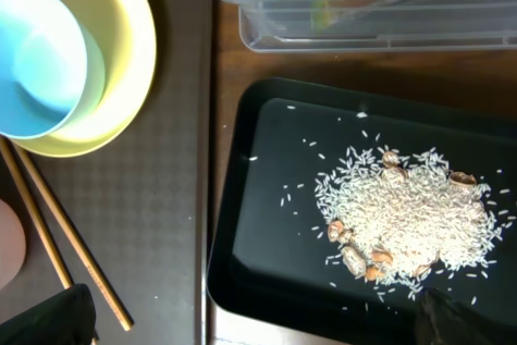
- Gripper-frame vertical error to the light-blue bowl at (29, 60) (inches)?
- The up/down move of the end effector in its own frame that lines it up with the light-blue bowl at (29, 60) is 1.7 inches up.
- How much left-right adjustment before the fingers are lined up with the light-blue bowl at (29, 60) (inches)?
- For the light-blue bowl at (29, 60): 8.2 inches to the left.
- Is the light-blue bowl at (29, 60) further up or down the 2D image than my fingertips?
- The light-blue bowl at (29, 60) is further up in the 2D image.
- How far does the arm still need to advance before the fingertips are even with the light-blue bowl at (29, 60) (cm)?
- 27.3 centimeters from the fingertips.
